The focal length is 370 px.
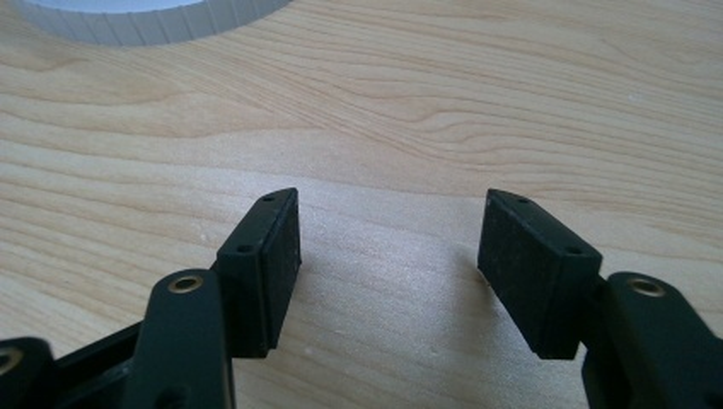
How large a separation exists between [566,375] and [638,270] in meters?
0.042

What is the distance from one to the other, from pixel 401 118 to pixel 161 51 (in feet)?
0.358

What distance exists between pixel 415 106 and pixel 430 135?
0.051ft

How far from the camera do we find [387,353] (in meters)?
0.098

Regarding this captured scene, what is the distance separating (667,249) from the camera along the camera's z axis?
11.5cm

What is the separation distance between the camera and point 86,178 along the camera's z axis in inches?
4.97

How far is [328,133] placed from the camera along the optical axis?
137mm

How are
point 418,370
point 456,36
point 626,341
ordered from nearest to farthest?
1. point 626,341
2. point 418,370
3. point 456,36

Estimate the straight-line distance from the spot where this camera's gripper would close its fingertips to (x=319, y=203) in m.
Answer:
0.025

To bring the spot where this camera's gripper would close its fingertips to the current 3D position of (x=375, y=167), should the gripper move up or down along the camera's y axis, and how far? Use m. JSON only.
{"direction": "up", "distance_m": 0.019}

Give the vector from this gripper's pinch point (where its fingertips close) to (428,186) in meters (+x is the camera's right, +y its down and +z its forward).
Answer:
(0.014, -0.012, 0.013)

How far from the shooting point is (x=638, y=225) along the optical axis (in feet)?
0.391

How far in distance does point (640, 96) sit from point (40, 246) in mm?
222

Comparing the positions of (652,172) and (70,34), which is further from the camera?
(70,34)

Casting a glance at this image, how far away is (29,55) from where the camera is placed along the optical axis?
0.517 feet

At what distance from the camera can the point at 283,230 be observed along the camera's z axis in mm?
80

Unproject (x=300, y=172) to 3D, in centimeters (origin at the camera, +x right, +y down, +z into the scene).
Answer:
(-2.1, -1.1, 12.8)

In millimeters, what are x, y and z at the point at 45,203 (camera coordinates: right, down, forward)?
(-104, 0, 121)

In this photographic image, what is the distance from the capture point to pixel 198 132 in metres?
0.137

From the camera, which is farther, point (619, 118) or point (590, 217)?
point (619, 118)

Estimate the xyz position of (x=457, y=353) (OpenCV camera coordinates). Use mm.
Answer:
(26, 40, 99)

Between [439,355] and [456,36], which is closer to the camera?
[439,355]

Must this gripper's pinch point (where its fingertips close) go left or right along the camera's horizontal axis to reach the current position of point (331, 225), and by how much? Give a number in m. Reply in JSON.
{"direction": "left", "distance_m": 0.018}

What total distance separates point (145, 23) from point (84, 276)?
10.8 centimetres

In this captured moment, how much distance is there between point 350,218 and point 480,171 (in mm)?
49

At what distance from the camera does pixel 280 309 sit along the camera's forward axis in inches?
3.04

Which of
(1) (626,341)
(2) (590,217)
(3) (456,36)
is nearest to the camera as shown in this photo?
(1) (626,341)
